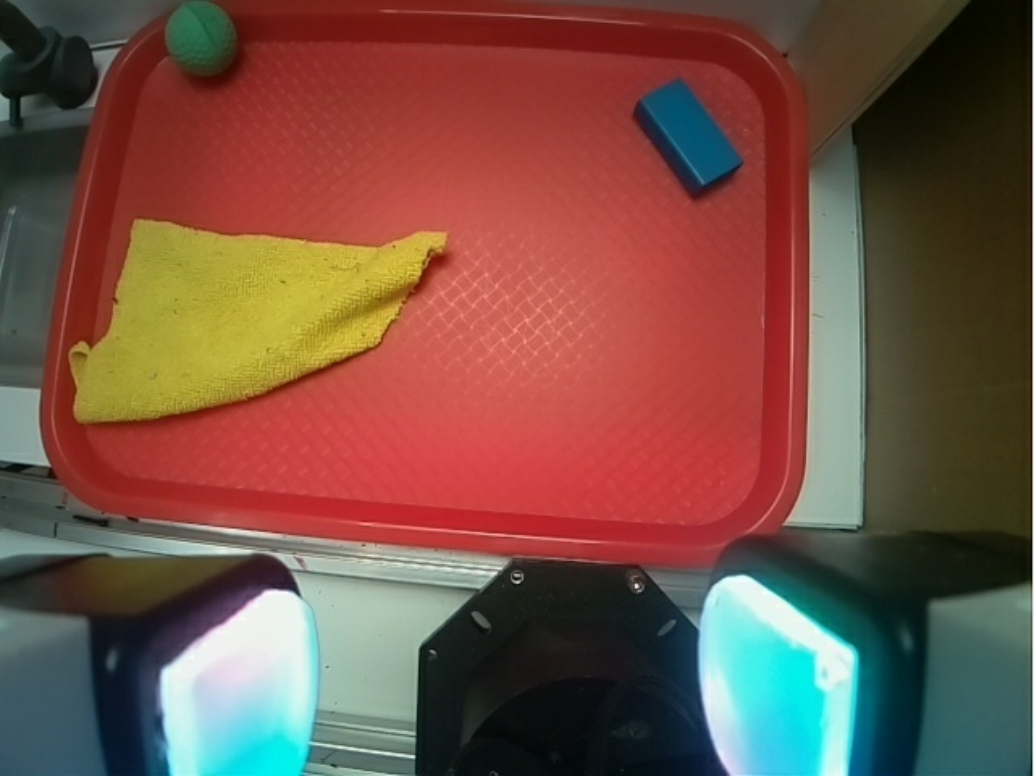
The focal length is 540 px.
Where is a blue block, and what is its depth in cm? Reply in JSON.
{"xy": [689, 136], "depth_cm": 33.2}
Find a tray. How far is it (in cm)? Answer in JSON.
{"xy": [483, 526], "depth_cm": 31.4}
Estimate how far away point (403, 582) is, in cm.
33.3
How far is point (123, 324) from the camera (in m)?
0.345
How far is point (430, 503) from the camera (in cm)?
32.7
